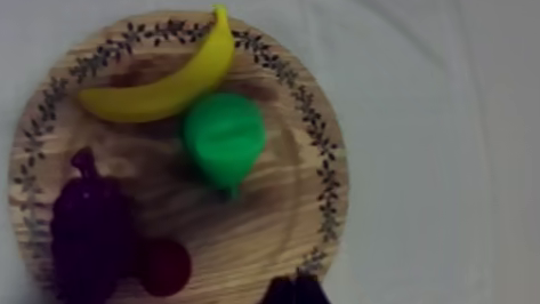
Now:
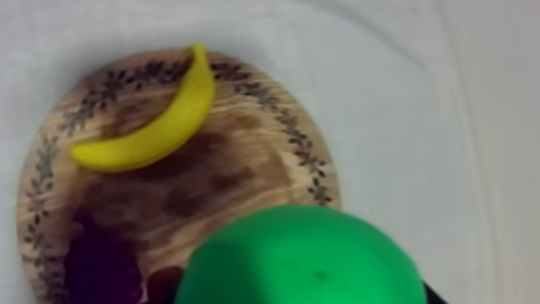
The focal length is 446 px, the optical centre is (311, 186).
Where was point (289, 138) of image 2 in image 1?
[303, 116]
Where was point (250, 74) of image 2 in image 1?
[270, 46]
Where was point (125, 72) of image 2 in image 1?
[144, 26]
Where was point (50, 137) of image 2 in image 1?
[59, 80]
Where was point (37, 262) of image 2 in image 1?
[23, 206]
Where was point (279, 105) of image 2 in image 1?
[296, 81]
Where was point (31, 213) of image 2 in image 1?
[26, 153]
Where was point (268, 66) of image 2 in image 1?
[289, 42]
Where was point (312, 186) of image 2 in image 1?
[321, 169]
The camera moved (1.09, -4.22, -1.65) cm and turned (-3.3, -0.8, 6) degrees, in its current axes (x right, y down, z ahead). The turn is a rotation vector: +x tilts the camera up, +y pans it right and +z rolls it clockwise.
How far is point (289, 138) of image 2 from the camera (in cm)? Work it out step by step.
Same point in image 1: (303, 116)
Lens distortion: small
With the camera's turn undone = (303, 116) rotated by (3.3, 0.8, -6) degrees = (300, 90)
Disparity in y = 90 − 138 = -48 px
Pixels from centre = 90 − 186 = -96 px
Depth = (focal length × move down − pixels from centre × move ahead) / disparity = (446 × (-4.22) − (-96) × (-1.65)) / (-48) = (-1882.12 − 158.4) / (-48) = -2040.52 / (-48) = 42.5 cm
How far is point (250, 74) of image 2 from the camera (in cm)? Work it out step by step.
Same point in image 1: (270, 46)
Lens distortion: too large to triangulate
Depth by eye ≈ 40.2 cm
